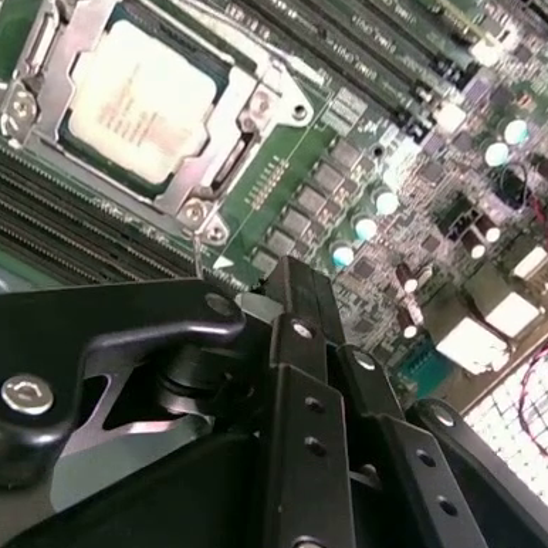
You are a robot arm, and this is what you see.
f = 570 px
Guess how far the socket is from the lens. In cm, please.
About 19.6 cm.
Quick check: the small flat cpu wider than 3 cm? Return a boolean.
True
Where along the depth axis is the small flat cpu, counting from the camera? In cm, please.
About 18.9 cm.
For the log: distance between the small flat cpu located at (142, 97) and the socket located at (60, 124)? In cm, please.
About 3.2 cm.
